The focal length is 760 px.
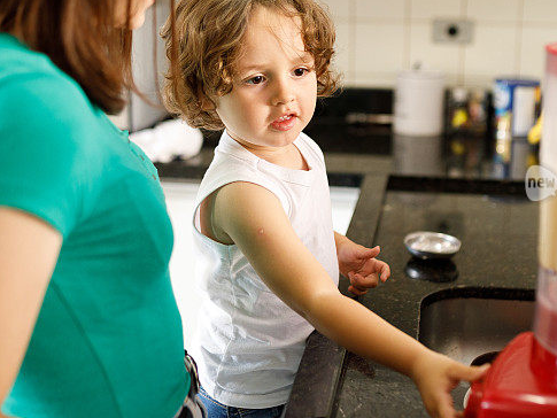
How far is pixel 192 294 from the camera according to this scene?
6.37 ft

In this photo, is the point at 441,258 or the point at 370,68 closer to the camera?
the point at 441,258

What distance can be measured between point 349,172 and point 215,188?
1032 millimetres

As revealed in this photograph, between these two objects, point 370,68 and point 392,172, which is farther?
point 370,68

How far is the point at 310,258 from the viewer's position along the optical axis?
2.56ft

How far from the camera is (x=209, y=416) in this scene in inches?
41.8

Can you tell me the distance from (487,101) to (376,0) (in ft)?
1.52

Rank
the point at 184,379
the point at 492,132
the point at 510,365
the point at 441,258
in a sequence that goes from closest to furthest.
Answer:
the point at 510,365 < the point at 184,379 < the point at 441,258 < the point at 492,132

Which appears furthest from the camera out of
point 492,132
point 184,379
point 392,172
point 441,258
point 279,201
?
point 492,132

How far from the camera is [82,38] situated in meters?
0.56

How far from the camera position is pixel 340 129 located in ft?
7.80

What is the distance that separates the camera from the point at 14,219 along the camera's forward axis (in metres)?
0.46

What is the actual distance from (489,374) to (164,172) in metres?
1.46

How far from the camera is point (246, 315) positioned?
100 centimetres

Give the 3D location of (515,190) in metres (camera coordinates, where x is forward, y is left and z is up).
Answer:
(1.78, -0.56, 0.04)

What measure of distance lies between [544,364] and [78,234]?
364 mm

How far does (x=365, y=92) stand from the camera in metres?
2.40

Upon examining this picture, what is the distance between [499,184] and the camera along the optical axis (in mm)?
1789

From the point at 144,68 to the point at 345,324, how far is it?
1535 mm

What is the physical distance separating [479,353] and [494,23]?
140 centimetres

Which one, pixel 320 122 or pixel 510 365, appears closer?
pixel 510 365

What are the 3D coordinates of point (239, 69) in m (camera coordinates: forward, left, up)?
(0.93, 0.05, 0.17)

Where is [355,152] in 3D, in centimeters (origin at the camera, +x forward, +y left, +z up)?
(211, -21, 16)
